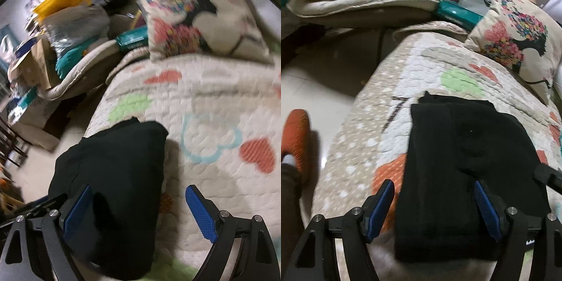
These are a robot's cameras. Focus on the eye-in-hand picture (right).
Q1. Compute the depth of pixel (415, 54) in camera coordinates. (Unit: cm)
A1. Around 26.5 cm.

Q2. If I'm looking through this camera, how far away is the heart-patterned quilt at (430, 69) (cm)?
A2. Around 24.4 cm.

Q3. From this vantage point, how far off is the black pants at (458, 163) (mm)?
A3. About 109 mm from the camera.

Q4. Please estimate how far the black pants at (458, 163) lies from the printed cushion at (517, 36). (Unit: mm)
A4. They're about 450 mm apart.

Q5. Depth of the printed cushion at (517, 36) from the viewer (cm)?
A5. That's 27.6 cm.

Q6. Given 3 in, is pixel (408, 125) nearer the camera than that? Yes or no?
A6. no

